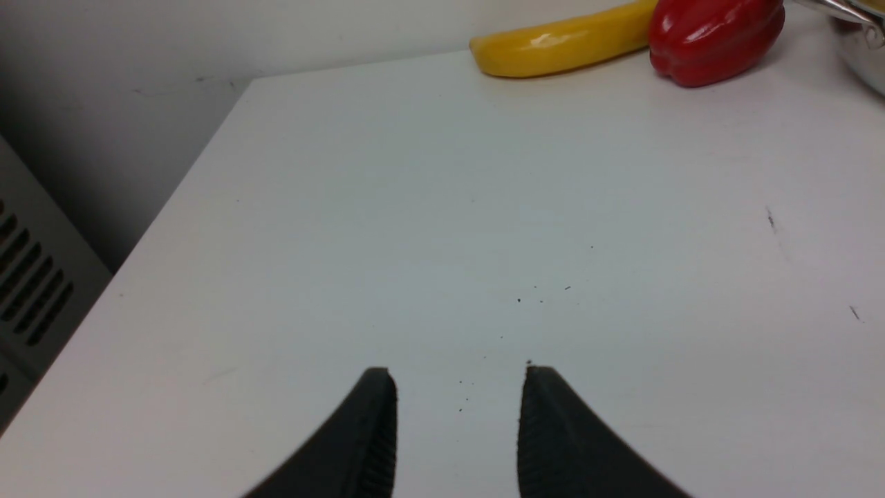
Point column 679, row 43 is 0.035 metres above the table.
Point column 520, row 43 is 0.030 metres above the table.
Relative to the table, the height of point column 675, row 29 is 0.041 metres.
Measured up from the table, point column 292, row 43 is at 0.027 metres.
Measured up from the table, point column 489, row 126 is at 0.000 metres.
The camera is 0.233 metres above the table.
